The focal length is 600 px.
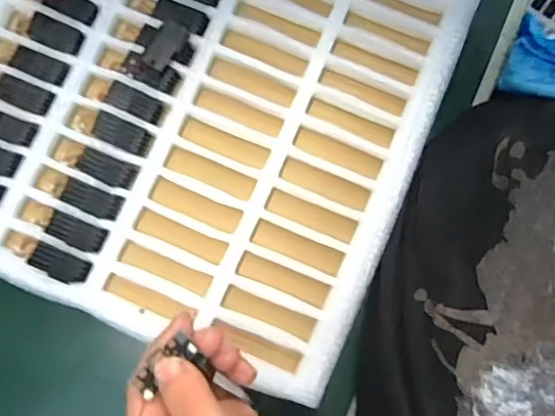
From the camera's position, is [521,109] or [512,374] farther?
[521,109]

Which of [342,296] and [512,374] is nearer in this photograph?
[512,374]

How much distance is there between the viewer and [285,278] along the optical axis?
0.432 m

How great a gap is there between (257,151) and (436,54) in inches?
5.85

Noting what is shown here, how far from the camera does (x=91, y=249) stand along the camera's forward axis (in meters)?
0.410

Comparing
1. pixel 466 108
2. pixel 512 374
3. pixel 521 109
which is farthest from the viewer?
pixel 466 108

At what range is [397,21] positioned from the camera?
44.8 centimetres

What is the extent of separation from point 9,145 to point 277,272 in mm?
212

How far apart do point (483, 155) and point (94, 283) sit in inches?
10.60

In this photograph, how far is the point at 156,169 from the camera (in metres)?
0.421

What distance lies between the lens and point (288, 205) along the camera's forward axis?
1.425 ft

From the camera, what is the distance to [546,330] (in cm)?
29.0

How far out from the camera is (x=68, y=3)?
0.431 meters

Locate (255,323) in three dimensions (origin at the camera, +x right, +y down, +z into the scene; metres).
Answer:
(-0.016, 0.079, 0.416)

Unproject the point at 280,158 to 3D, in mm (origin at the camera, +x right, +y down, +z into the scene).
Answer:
(1, -36, 427)

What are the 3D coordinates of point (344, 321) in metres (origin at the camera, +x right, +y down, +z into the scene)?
(0.045, 0.076, 0.411)

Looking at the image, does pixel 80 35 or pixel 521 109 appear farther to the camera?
pixel 80 35

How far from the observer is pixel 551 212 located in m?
0.300

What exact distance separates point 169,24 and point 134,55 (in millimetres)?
35

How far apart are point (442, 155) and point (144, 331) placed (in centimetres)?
24.4

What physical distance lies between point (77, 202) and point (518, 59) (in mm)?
351

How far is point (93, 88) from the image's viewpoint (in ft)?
1.406

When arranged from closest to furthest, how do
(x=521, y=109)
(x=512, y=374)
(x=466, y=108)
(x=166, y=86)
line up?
(x=512, y=374), (x=521, y=109), (x=166, y=86), (x=466, y=108)
